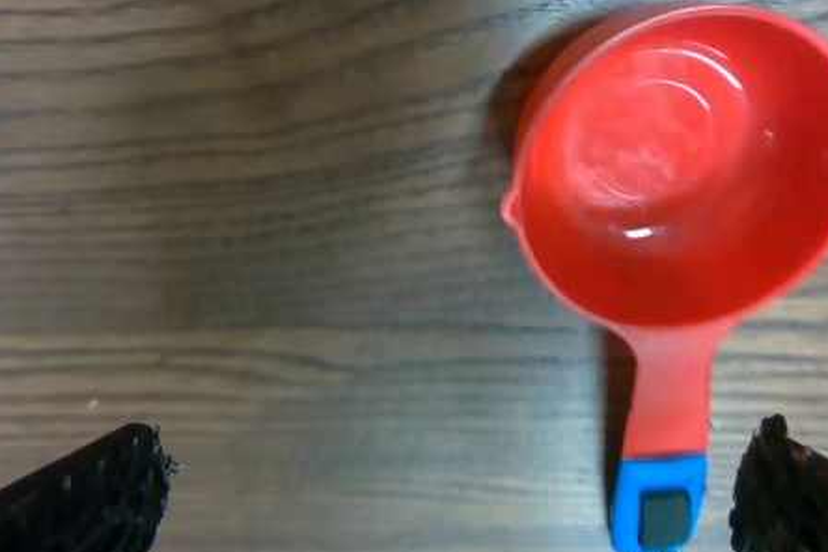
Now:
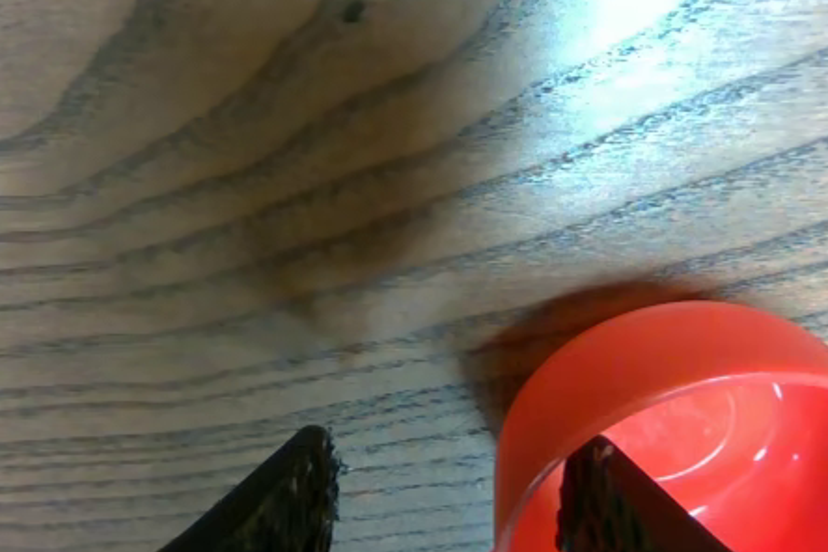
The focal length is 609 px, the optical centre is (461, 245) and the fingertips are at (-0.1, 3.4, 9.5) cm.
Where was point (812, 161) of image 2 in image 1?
out of view
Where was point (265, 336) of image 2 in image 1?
[337, 89]
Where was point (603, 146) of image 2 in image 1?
out of view
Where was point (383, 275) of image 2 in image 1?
[433, 33]
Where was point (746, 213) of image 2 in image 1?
out of view
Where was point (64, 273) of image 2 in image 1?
[180, 34]
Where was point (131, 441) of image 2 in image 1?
[229, 186]
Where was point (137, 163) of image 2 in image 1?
out of view
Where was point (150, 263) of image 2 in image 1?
[248, 26]
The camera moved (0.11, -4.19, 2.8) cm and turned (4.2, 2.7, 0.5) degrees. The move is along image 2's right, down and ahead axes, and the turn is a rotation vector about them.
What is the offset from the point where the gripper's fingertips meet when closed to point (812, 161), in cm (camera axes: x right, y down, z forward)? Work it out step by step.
In image 1: out of view, so can't triangulate
Depth by eye ≈ 10.1 cm
Right of the camera = (x - centre x) × depth / focal length = (812 - 461) × 10.1 / 609 = 5.8 cm
Down from the camera = (y - centre y) × depth / focal length = (161 - 245) × 10.1 / 609 = -1.4 cm
From the fingertips = (right, down, depth) - fingertips = (5.8, -1.4, 10.1) - (-0.1, 3.4, 9.5) = (5.9, -4.8, 0.6) cm
Between the fingers? no
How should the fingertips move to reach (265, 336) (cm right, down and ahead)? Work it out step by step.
In image 1: (337, 89)
Lens distortion: small
Corrected for the turn = (337, 89) rotated by (-4.2, -2.7, -0.5) degrees = (308, 136)
Shift in y = 136 - 336 = -200 px
Pixels from centre = 136 - 245 = -109 px
Depth = (focal length × move down - pixels from centre × move ahead) / shift = (609 × (-4.19) - (-109) × 2.8) / (-200) = (-2551.71 - (-305.2)) / (-200) = -2246.51 / (-200) = 11.2 cm
Right of the camera = (x - centre x) × depth / focal length = (265 - 461) × 11.2 / 609 = -3.6 cm
Down from the camera = (y - centre y) × depth / focal length = (336 - 245) × 11.2 / 609 = 1.7 cm
From the fingertips = (right, down, depth) - fingertips = (-3.6, 1.7, 11.2) - (-0.1, 3.4, 9.5) = (-3.5, -1.7, 1.7) cm
Between the fingers? no
